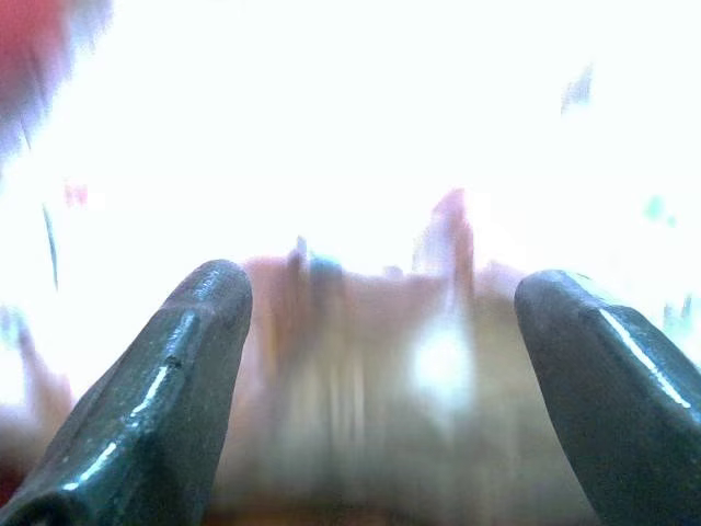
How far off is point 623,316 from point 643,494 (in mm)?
25

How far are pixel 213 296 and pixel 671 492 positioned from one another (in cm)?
7.2

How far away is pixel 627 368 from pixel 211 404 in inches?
2.68

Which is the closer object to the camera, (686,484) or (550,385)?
(686,484)

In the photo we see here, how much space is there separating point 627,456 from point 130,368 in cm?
7.2

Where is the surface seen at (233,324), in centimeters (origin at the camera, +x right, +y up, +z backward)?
(-2.2, -1.1, -8.2)

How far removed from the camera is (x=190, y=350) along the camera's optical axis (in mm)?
68

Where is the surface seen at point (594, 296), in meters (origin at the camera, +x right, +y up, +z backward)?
(0.040, -0.005, -0.073)

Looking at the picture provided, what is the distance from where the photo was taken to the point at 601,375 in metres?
0.070

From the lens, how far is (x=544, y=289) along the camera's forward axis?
0.288 feet

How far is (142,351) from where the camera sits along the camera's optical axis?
2.38 inches

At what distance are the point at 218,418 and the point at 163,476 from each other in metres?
0.024

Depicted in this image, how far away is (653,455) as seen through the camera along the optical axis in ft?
0.198

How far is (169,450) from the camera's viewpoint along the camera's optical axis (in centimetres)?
6.2

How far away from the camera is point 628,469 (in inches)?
2.56

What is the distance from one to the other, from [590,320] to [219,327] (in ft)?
0.208

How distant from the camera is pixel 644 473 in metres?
0.062

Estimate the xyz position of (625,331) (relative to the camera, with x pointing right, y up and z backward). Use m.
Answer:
(0.042, -0.010, -0.067)

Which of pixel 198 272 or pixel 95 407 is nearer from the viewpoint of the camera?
pixel 95 407

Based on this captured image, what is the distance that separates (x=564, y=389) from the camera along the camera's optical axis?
81mm
